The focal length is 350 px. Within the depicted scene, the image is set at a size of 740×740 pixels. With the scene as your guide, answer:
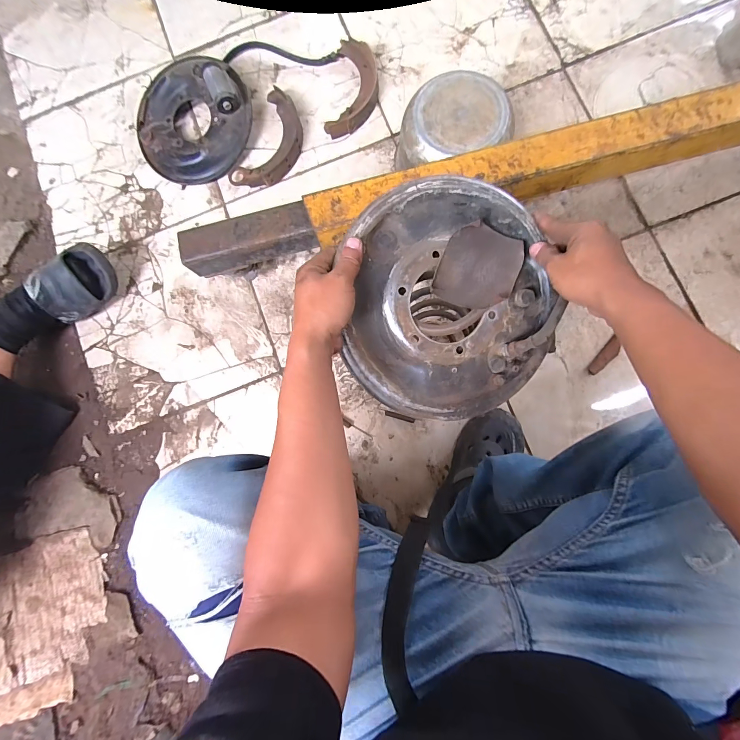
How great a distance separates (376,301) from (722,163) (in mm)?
826

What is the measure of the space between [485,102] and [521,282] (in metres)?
0.422

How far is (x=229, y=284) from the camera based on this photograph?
75.2 centimetres

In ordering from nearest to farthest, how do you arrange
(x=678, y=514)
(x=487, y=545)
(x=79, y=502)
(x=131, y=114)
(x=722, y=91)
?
(x=678, y=514) < (x=487, y=545) < (x=722, y=91) < (x=79, y=502) < (x=131, y=114)

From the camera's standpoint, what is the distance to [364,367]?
390 mm

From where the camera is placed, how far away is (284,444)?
0.295 meters

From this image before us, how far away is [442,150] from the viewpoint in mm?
614

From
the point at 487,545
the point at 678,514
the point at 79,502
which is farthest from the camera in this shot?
the point at 79,502

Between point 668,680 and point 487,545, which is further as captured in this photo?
point 487,545

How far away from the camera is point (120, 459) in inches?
28.85

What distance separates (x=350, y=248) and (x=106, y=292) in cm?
62.6

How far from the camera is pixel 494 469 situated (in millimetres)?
528

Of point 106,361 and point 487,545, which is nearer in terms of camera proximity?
point 487,545

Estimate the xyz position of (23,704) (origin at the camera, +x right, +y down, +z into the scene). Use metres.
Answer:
(-0.641, 0.618, 0.644)

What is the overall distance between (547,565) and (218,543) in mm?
308

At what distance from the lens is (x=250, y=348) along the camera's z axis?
0.733 m

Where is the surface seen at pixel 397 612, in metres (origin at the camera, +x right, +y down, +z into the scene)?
(0.024, 0.212, 0.305)

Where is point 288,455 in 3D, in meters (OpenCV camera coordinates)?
(-0.067, 0.071, 0.289)

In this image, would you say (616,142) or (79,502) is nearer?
(616,142)

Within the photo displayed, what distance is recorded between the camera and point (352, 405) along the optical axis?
0.705 m

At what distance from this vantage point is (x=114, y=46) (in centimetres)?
81.5

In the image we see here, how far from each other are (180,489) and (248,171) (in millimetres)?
705

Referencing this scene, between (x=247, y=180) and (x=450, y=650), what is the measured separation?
0.866 meters
